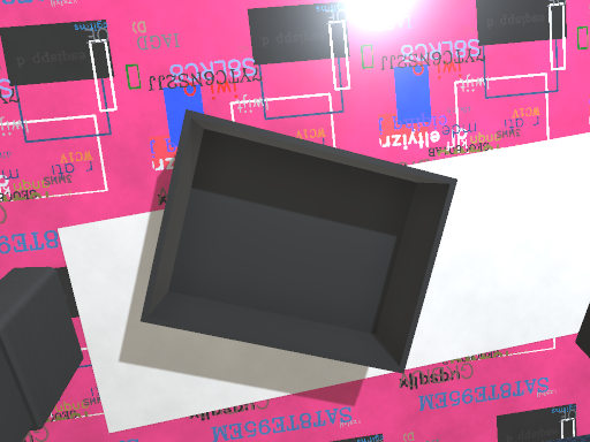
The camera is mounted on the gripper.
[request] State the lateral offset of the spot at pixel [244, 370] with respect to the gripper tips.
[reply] Left: 2.2 inches.
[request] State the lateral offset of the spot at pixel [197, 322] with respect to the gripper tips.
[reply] Left: 3.6 inches.
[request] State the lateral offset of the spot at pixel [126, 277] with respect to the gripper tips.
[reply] Left: 7.2 inches.
